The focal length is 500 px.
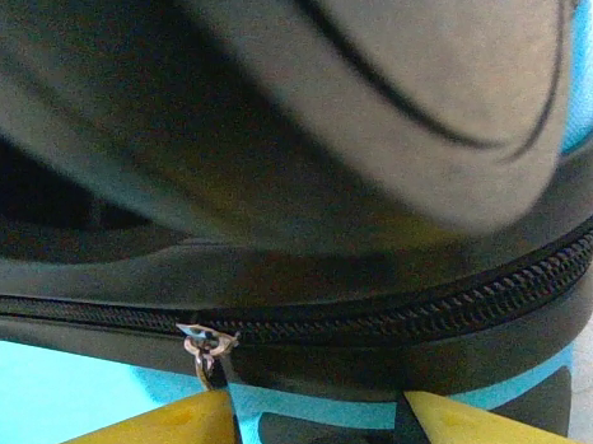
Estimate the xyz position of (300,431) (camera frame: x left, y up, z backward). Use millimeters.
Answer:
(-1, -43, -101)

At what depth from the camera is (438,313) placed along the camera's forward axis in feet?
0.28

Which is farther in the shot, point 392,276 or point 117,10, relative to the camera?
point 392,276

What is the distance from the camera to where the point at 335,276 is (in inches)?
3.31

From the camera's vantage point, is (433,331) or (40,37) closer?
(40,37)

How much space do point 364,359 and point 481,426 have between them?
23 millimetres

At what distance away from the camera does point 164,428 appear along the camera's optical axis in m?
0.07

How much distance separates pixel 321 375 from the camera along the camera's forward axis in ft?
0.30

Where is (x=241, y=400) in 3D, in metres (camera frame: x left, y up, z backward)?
(0.011, -0.036, -0.100)

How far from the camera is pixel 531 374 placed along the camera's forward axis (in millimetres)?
98

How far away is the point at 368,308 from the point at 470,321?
0.02m

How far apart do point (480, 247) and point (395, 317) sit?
0.062 ft

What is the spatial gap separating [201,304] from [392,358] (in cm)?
3.6

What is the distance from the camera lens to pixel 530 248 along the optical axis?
8.9 centimetres

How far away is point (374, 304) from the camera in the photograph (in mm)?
85

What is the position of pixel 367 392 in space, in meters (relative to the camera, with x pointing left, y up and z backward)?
(-0.013, -0.031, -0.091)

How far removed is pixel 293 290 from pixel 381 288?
1.5 cm

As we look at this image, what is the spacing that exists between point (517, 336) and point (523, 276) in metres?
0.01

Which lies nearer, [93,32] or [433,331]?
[93,32]

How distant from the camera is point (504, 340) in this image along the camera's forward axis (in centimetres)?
9.0

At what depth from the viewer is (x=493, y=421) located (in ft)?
0.24
